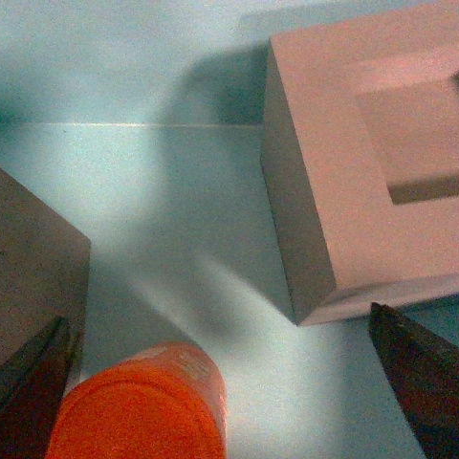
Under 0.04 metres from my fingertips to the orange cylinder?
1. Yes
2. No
1

